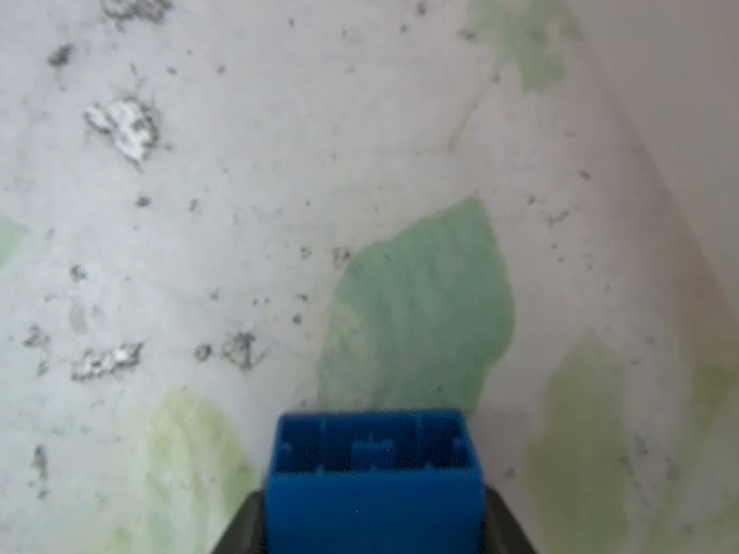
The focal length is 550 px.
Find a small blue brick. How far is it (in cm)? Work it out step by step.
Position in the image: (378, 482)
Endpoints: (267, 539), (479, 539)
Apparent span = 479 - 267 = 212 px
Real span ≈ 3.2 cm
Depth = focal length * real span / apparent span = 550 * 3.2 / 212 = 8.3 cm
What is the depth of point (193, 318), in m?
0.09
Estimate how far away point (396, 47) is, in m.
0.09
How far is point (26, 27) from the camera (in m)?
0.08
